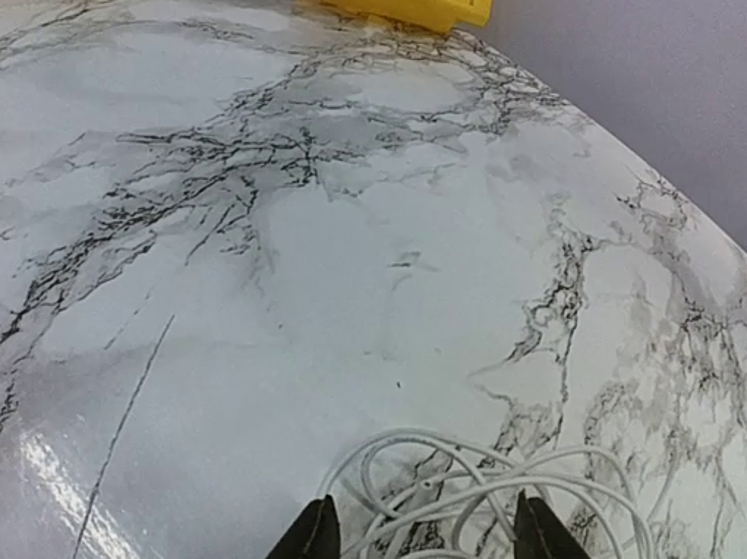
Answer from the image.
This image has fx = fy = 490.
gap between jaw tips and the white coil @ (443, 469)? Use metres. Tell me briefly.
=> Approximately 0.035 meters.
